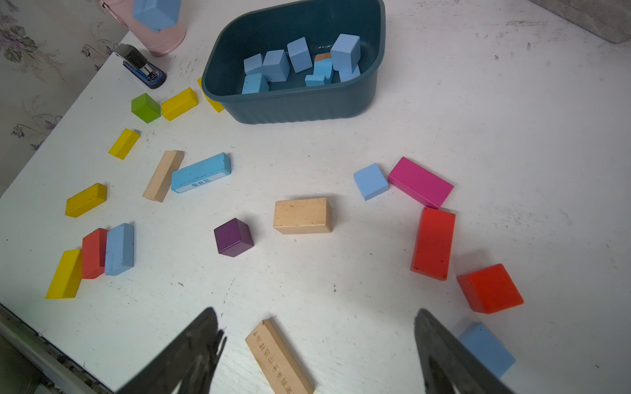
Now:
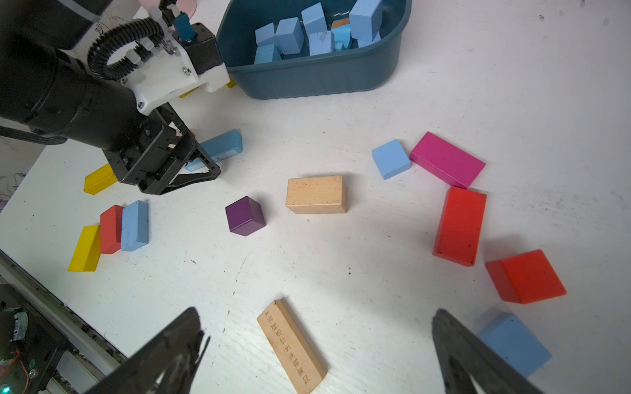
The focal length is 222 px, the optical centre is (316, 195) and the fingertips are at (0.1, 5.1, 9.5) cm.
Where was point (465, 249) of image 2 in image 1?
[438, 264]
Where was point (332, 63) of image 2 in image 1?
[316, 94]
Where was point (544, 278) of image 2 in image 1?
[505, 289]
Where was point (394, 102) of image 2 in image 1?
[373, 129]
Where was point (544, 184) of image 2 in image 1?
[504, 203]
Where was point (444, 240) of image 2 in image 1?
[419, 256]
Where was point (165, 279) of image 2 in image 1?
[151, 303]
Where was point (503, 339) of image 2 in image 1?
[474, 347]
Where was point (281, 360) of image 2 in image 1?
[269, 380]
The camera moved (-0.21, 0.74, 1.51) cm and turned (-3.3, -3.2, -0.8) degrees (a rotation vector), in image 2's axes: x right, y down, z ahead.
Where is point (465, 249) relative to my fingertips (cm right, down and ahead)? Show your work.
Match in image 1: (438, 264)
Lens distortion: small
Without the rotation = (438, 264) rotated by (3.3, 3.2, 0.8) degrees = (452, 254)
Shift in x = 452 − 465 = -13 px
Pixels from centre = 452 − 316 = 136 px
Depth = (focal length × move right − pixels from centre × move ahead) / shift = (222 × (-0.21) − 136 × 1.51) / (-13) = (-46.62 − 205.36) / (-13) = -251.98 / (-13) = 19.4 cm
Right of the camera ≈ 13.0 cm
Down from the camera ≈ 4.4 cm
Offset = (right, down, depth) − fingertips = (13.0, 4.4, 19.4) − (0.1, 5.1, 9.5) = (12.9, -0.7, 9.9) cm
If I closed now, would that point be between the fingertips? no
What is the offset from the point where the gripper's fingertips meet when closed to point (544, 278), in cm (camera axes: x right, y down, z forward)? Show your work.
Match in image 1: (505, 289)
Lens distortion: small
Without the rotation = (505, 289) rotated by (3.3, 3.2, 0.8) degrees = (521, 281)
Shift in x = 521 − 544 = -23 px
Pixels from centre = 521 − 316 = 205 px
Depth = (focal length × move right − pixels from centre × move ahead) / shift = (222 × (-0.21) − 205 × 1.51) / (-23) = (-46.62 − 309.55) / (-23) = -356.17 / (-23) = 15.5 cm
Right of the camera ≈ 16.0 cm
Down from the camera ≈ 5.4 cm
Offset = (right, down, depth) − fingertips = (16.0, 5.4, 15.5) − (0.1, 5.1, 9.5) = (15.9, 0.3, 6.0) cm
If I closed now, would that point be between the fingertips? no
